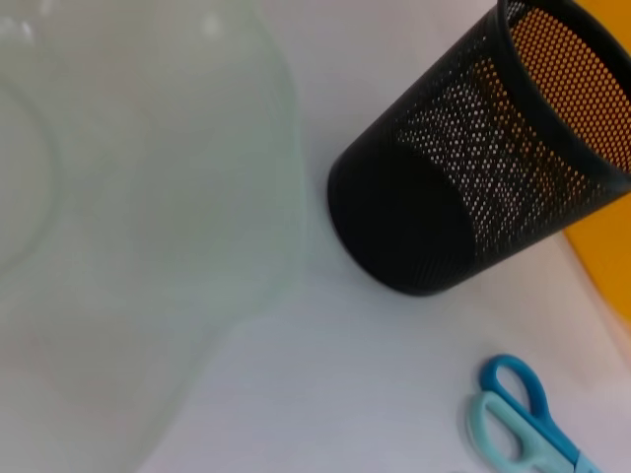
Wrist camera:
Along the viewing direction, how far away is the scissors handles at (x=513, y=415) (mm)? About 249 millimeters.
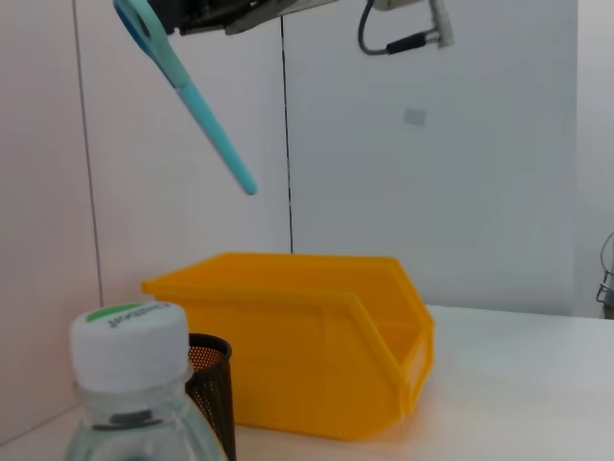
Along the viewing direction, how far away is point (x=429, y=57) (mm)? About 790 millimeters.
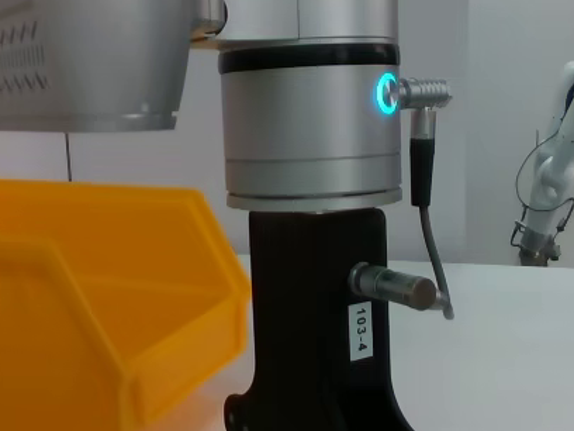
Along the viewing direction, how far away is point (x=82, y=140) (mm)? About 870 millimeters.
